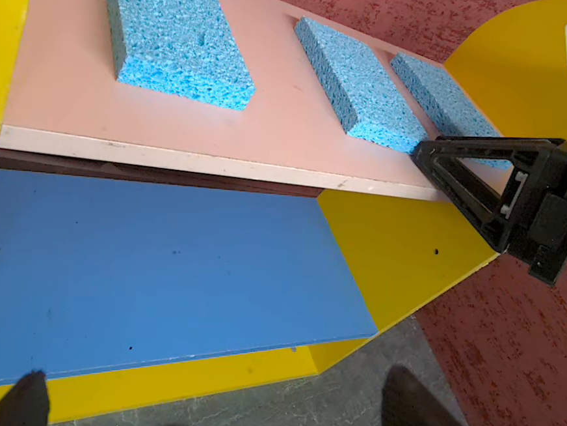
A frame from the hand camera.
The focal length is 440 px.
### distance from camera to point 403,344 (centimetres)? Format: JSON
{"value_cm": 87.3}

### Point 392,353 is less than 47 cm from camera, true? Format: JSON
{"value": false}

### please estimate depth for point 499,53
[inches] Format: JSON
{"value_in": 20.2}

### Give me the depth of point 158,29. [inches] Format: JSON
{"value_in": 8.6}

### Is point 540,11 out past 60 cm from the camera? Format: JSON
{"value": false}

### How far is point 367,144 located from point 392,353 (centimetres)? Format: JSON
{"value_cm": 60.6}

